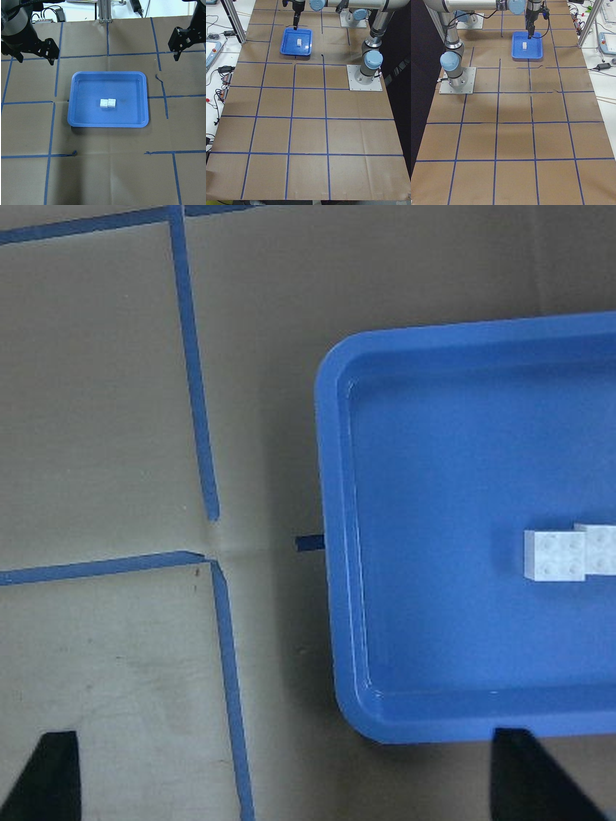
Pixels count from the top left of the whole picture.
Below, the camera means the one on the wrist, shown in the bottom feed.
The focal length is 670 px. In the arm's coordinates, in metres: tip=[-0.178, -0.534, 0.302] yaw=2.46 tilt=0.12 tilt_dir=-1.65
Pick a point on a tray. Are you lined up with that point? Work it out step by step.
Tray: pixel (421, 651)
Spot straight below the gripper: (284, 572)
Offset right in the image ≈ 0.095 m
Offset up in the image ≈ -0.055 m
Image right, in the arm's axes = (cos(yaw), sin(yaw)) = (cos(2.46), sin(2.46)) = (-0.777, 0.630)
Image up, in the arm's axes = (-sin(yaw), cos(yaw)) = (-0.630, -0.777)
Move = offset right × image right + offset up × image up = 0.095 × (-0.777, 0.630) + (-0.055) × (-0.630, -0.777) = (-0.039, 0.103) m
Goal = tip + move = (-0.178, -0.534) + (-0.039, 0.103) = (-0.217, -0.431) m
Length of the move = √((-0.039)² + 0.103²) = 0.110 m
Lined up (within 0.02 m)? 0.110 ≥ 0.02, so no
